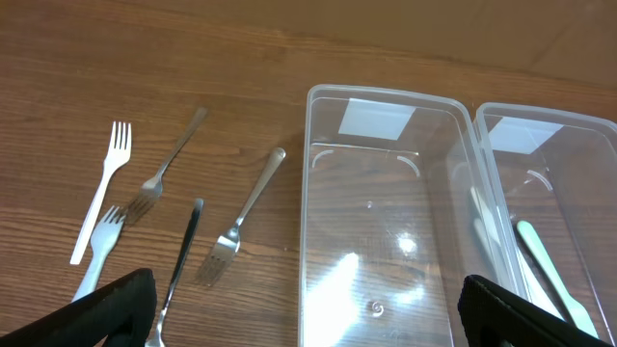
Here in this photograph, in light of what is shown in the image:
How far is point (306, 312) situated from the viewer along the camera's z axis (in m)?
0.321

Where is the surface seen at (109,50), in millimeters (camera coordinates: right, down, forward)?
(-302, -186, 467)

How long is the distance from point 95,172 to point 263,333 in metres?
0.269

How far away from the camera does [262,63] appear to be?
494 millimetres

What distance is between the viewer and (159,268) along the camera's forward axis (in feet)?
1.067

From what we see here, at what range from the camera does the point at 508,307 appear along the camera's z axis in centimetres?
7.3

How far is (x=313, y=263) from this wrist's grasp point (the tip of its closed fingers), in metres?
0.261

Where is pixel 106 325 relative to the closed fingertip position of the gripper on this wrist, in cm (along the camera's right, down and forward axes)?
(-4.7, 0.2, -2.2)

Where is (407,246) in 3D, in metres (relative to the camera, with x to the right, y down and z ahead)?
(0.116, 0.086, 0.373)

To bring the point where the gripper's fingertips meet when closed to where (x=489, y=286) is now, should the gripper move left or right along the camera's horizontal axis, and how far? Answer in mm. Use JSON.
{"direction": "right", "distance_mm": 49}

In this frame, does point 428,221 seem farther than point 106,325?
Yes

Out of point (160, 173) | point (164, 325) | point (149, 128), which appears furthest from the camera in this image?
point (149, 128)

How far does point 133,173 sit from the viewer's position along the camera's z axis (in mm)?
374

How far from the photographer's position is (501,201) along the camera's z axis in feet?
0.986

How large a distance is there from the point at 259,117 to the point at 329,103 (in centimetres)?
12.0

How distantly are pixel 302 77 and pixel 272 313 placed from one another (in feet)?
1.116

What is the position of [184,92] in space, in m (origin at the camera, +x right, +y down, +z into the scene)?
(-0.179, -0.117, 0.445)

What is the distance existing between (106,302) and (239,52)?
48.7 centimetres

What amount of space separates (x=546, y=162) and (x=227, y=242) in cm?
45.9

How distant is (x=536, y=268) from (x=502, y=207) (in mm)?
146

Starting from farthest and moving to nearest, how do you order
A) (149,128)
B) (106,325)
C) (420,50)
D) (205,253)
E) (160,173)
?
1. (420,50)
2. (149,128)
3. (160,173)
4. (205,253)
5. (106,325)

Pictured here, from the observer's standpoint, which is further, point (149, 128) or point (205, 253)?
point (149, 128)

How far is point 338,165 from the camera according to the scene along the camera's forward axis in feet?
1.364

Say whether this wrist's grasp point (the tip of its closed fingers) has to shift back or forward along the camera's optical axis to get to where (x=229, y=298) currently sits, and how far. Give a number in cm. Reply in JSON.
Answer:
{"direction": "forward", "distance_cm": 22.4}

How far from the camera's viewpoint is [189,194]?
0.370 meters

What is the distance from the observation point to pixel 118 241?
1.092 ft

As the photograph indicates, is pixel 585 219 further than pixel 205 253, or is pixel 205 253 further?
pixel 585 219
